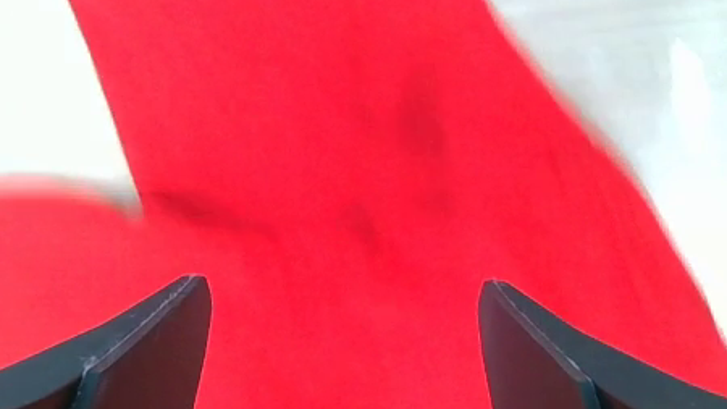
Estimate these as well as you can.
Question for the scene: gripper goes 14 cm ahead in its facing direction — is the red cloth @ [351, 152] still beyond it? no
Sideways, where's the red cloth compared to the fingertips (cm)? About 0.2 cm right, I think.
